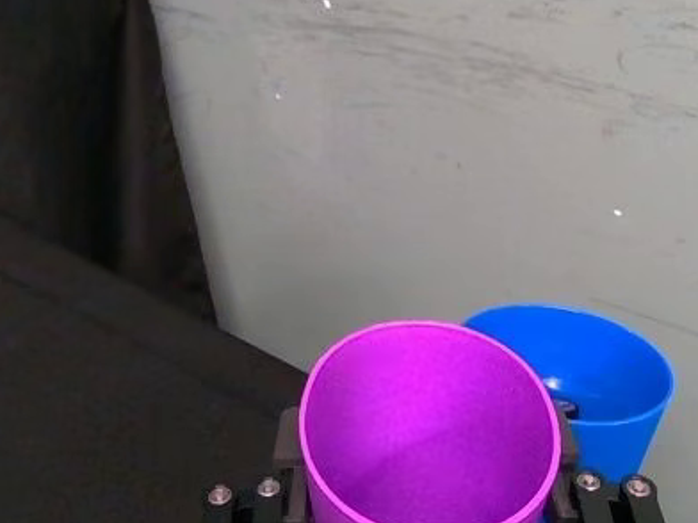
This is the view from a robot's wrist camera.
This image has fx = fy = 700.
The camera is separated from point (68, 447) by 44 centimetres.
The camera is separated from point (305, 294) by 92 centimetres.
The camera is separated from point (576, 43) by 54 centimetres.
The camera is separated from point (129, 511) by 39 centimetres.
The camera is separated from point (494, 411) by 16 centimetres.
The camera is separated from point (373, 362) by 17 centimetres.
